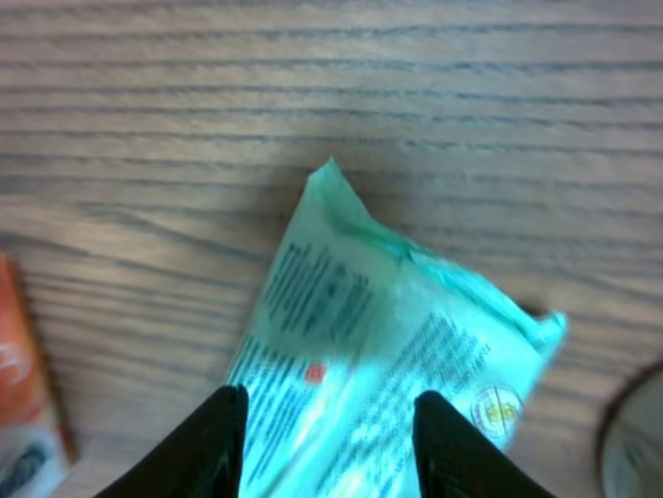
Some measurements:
How far into the scene is the point at (22, 222), counting from the camera? No need to be exact.
138 mm

How far into the scene is the point at (82, 201), counting from the camera? No need to be exact.
136 mm

How far into the scene is the point at (25, 31), counting from the camera? No need to be exact.
131 mm

How far into the scene is the point at (40, 340), counting from the camera? No need to be exact.
142 mm

How far into the scene is the point at (272, 228), counting from the camera? No need to be exact.
134 mm

How far into the scene is the point at (8, 159), counting from the camera? No need to be exact.
136 mm

How far is the point at (361, 51) from the point at (82, 201)? No need to be exact.
95 mm

How long would a straight line from the point at (8, 159) to the point at (40, 340) be? No need to be exact.
57 mm

